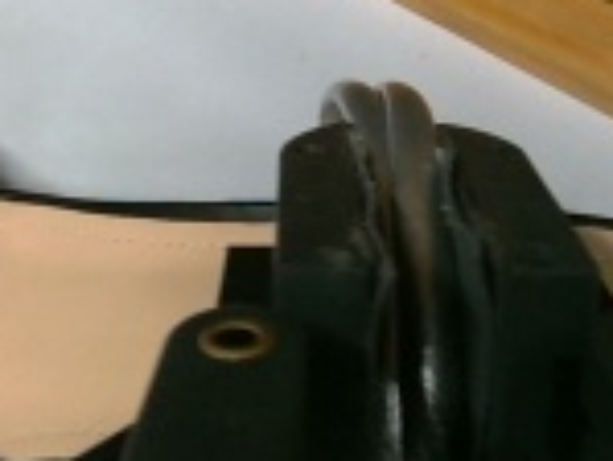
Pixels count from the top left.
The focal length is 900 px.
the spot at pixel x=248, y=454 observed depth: 6.2 cm
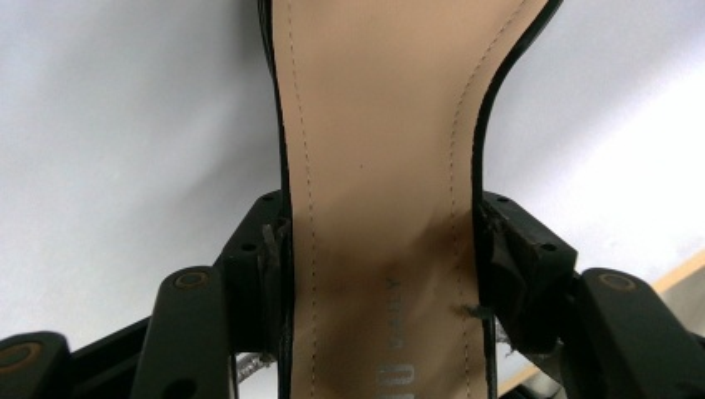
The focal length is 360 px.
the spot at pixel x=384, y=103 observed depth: 8.2 cm
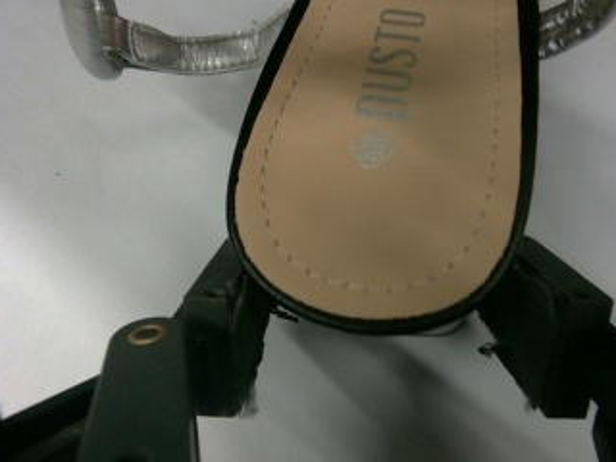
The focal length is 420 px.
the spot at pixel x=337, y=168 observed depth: 7.8 cm
